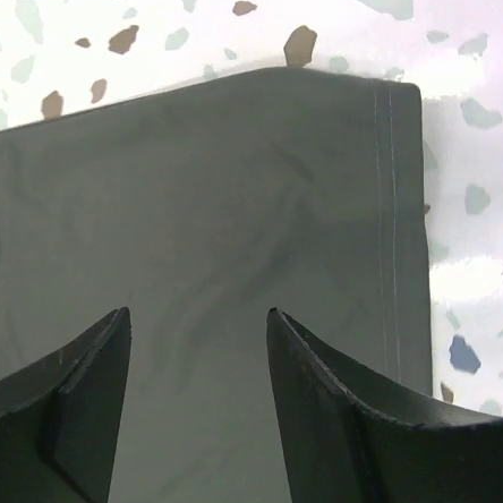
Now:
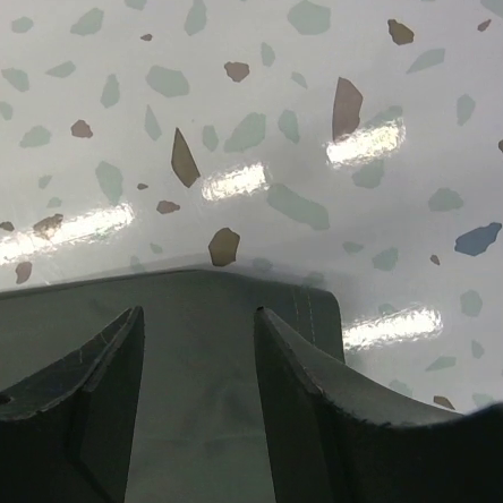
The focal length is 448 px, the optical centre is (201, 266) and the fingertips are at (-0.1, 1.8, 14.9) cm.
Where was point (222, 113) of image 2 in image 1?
out of view
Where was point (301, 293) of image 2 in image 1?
[380, 90]
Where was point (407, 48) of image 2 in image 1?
out of view
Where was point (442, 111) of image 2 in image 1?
out of view
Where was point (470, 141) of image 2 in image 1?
out of view
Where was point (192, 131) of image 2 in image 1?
out of view
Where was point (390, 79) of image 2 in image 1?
out of view
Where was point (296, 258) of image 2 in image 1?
[376, 53]
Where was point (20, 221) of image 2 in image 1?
[97, 36]
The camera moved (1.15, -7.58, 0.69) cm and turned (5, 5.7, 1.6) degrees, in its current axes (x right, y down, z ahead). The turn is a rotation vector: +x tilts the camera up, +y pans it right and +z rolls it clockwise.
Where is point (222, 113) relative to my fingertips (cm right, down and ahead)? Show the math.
Match in image 1: out of view, so can't triangulate
Estimated depth ≈ 20.0 cm
Right of the camera = (x - centre x) × depth / focal length = (222 - 201) × 20.0 / 448 = 0.9 cm
Down from the camera = (y - centre y) × depth / focal length = (113 - 266) × 20.0 / 448 = -6.8 cm
From the fingertips = (right, down, depth) - fingertips = (0.9, -6.8, 20.0) - (-0.1, 1.8, 14.9) = (1.0, -8.6, 5.1) cm
If I closed now, would that point be between the fingertips? no
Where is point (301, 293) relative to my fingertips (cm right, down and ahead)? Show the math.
Match in image 1: (380, 90)
Lens distortion: small
With the camera's turn undone = (380, 90) rotated by (-5, -5.7, -1.6) degrees = (322, 135)
Shift in y = 135 - 293 = -158 px
Pixels from centre = 135 - 266 = -131 px
Depth = (focal length × move down - pixels from centre × move ahead) / shift = (448 × (-7.58) - (-131) × 0.69) / (-158) = (-3395.84 - (-90.39)) / (-158) = -3305.45 / (-158) = 20.9 cm
Right of the camera = (x - centre x) × depth / focal length = (301 - 201) × 20.9 / 448 = 4.7 cm
Down from the camera = (y - centre y) × depth / focal length = (293 - 266) × 20.9 / 448 = 1.3 cm
From the fingertips = (right, down, depth) - fingertips = (4.7, 1.3, 20.9) - (-0.1, 1.8, 14.9) = (4.8, -0.5, 6.0) cm
If I closed now, would that point be between the fingertips? no
